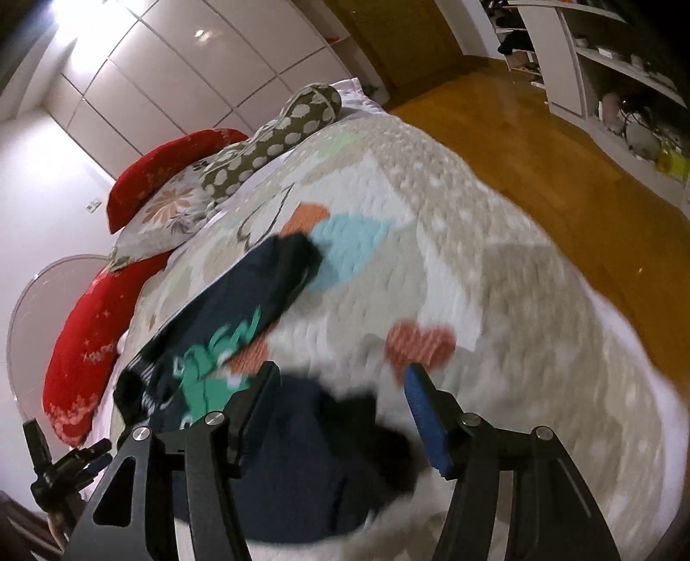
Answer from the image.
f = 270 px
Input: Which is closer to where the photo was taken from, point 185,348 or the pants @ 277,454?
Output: the pants @ 277,454
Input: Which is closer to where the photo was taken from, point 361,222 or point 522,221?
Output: point 522,221
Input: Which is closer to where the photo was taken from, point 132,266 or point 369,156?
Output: point 369,156
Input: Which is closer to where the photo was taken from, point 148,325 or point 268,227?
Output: point 268,227
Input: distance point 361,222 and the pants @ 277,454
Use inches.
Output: ~8.1 in
